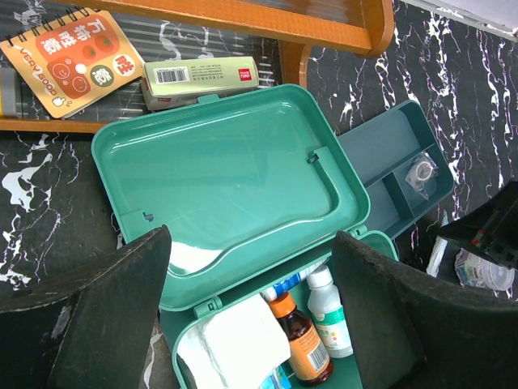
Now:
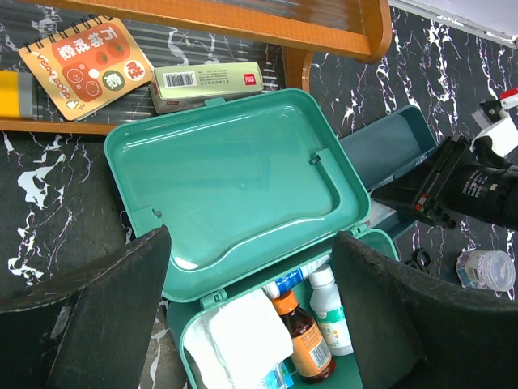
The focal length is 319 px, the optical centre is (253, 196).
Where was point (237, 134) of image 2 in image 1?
[232, 133]
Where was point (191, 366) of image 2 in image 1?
[185, 374]
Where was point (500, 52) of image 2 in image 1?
[500, 45]
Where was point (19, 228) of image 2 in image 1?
[4, 232]
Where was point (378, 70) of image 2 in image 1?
[377, 64]
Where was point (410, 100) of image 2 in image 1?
[410, 94]
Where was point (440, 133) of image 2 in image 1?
[440, 128]
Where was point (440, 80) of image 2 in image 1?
[440, 74]
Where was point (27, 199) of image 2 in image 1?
[12, 202]
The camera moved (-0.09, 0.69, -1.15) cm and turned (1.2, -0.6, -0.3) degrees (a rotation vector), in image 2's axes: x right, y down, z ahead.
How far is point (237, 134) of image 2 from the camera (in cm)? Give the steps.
In image 1: (232, 133)
Lens distortion: small
Without the rotation = (232, 133) rotated by (-1.2, 0.6, 0.3) degrees = (236, 140)
Parallax in y = 140 - 134 = 6 px, too small to triangulate
Depth ~ 31.8 cm
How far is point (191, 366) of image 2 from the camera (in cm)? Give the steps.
In image 1: (185, 374)
Lens distortion: small
Without the rotation = (185, 374) rotated by (-1.2, 0.6, 0.3) degrees = (187, 382)
Parallax in y = 382 - 366 = 16 px
Pixels from centre = 382 - 196 = 186 px
Depth = (focal length * move down - pixels from centre * move ahead) / parallax = (319 * 0.69 - 186 * (-1.15)) / 16 = (220.11 - (-213.9)) / 16 = 434.01 / 16 = 27.1 cm
